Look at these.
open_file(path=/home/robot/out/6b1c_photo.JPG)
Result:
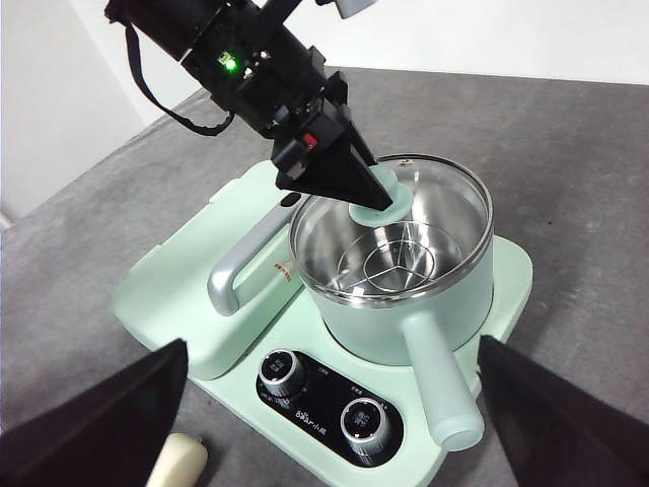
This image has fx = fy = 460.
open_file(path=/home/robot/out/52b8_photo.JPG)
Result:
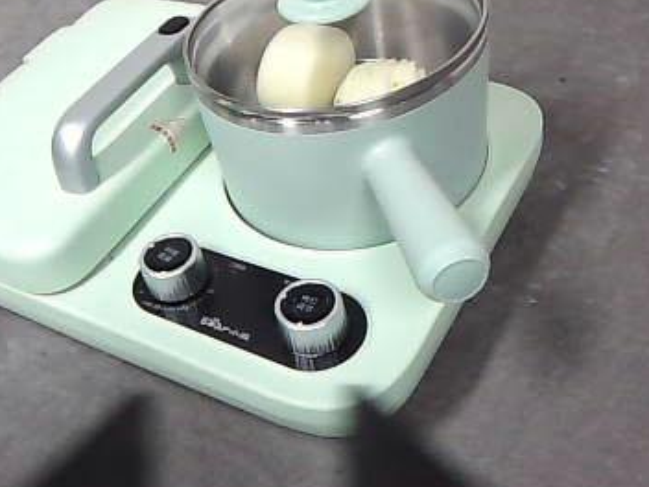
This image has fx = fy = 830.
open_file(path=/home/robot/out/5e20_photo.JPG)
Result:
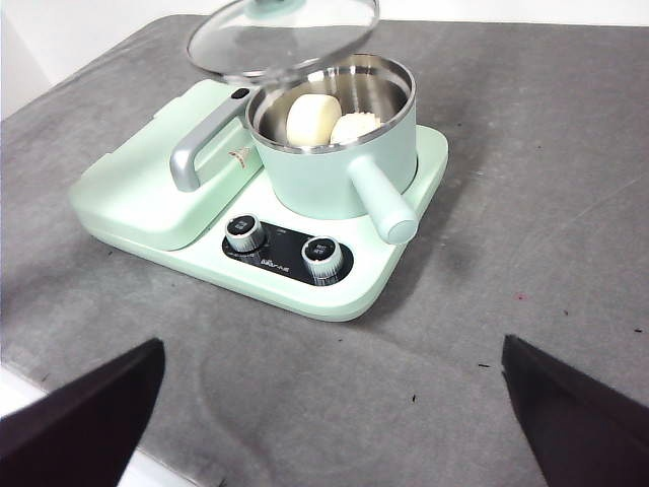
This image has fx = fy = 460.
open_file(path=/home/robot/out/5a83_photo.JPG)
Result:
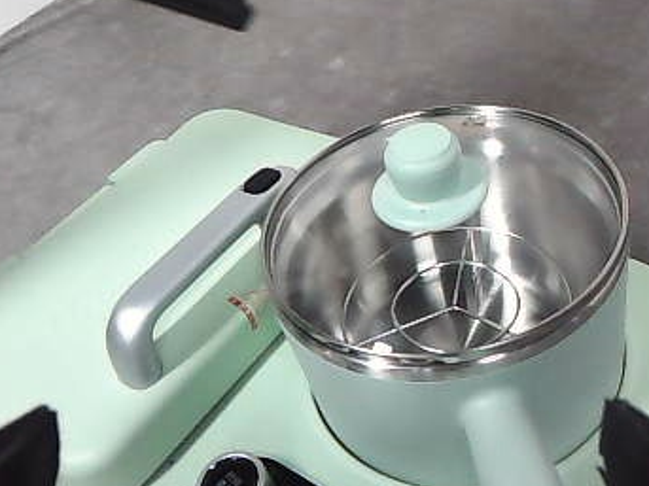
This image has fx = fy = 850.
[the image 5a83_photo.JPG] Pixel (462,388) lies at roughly 32.0 cm from the camera.
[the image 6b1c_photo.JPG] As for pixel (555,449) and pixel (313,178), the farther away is pixel (313,178).
